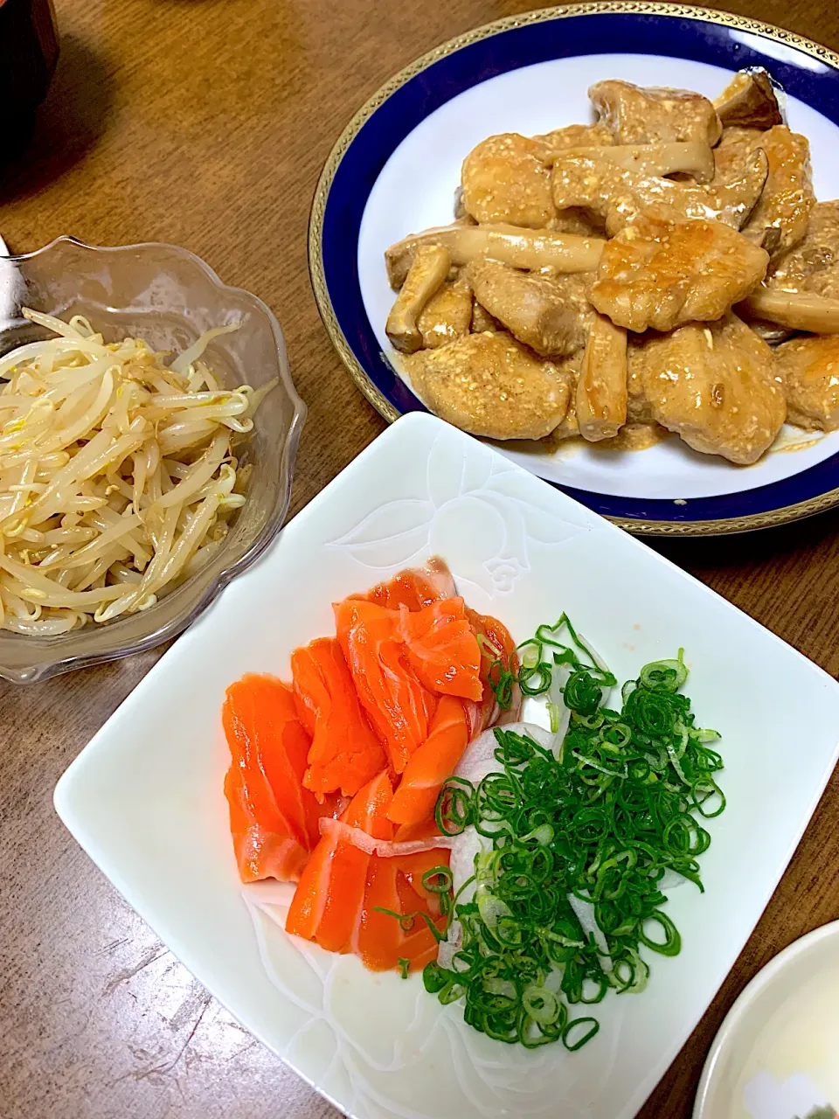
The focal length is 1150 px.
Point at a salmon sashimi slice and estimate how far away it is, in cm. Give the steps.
Location: (268, 779)
Opposite edges: (255, 674), (282, 879)
Size in pixels = √((282 − 255)² + (879 − 674)²) = 207 px
Physical size ≈ 7.5 cm
Depth = focal length × physical size / size in pixels = 1150 × 7.5 / 207 = 41.7 cm
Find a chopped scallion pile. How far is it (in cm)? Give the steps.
Location: (575, 846)
Opposite edges: (511, 1041), (646, 664)
Size in pixels = √((646 − 511)² + (1041 − 664)²) = 400 px
Physical size ≈ 14.0 cm
Depth = focal length × physical size / size in pixels = 1150 × 14.0 / 400 = 40.2 cm
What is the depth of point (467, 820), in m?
0.41
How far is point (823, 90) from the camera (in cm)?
59.6
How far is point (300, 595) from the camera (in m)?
0.45
